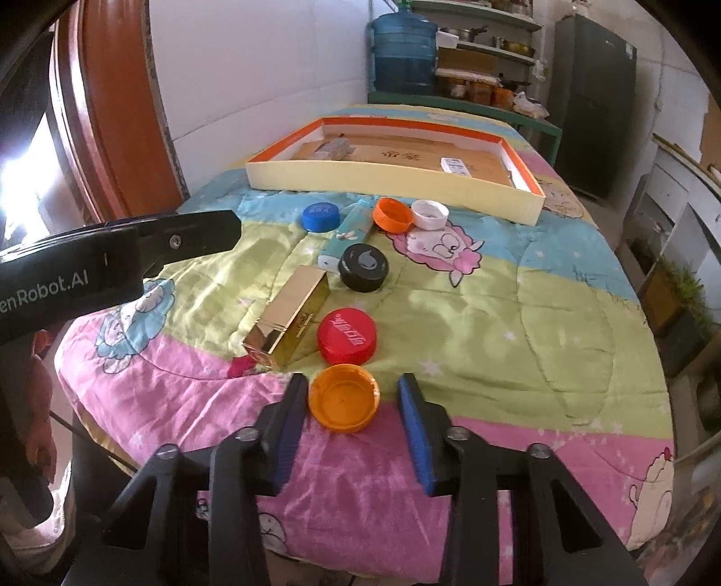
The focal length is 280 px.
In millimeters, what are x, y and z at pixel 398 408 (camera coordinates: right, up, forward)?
(19, -45, 118)

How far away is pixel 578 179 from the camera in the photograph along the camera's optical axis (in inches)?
56.01

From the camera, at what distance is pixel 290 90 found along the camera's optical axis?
0.421m

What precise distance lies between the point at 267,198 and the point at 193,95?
20.5 cm

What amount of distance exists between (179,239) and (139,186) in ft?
0.816

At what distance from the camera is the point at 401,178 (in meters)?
0.224

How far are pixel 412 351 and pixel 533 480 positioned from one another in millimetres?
90

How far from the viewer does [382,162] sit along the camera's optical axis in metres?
0.293

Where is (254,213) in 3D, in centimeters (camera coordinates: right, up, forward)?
(-9.4, 8.8, 23.4)

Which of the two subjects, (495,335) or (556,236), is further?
(556,236)

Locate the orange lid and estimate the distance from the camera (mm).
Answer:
[344, 396], 119 mm

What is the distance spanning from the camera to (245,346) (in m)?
0.126

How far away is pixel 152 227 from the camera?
0.073 m

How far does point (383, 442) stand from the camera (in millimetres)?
109

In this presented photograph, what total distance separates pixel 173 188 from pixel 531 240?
39.5 cm

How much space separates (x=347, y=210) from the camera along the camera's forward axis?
22.9 cm

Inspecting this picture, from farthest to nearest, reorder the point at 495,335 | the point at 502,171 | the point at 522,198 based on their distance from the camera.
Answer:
the point at 502,171, the point at 522,198, the point at 495,335

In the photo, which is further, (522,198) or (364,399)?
(522,198)
